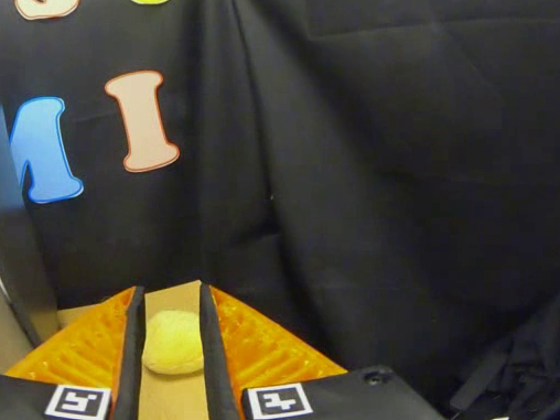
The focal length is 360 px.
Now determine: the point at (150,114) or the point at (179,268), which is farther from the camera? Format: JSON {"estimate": "point at (179,268)"}
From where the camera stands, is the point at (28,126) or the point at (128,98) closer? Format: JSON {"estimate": "point at (28,126)"}
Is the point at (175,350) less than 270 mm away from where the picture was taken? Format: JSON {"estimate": false}
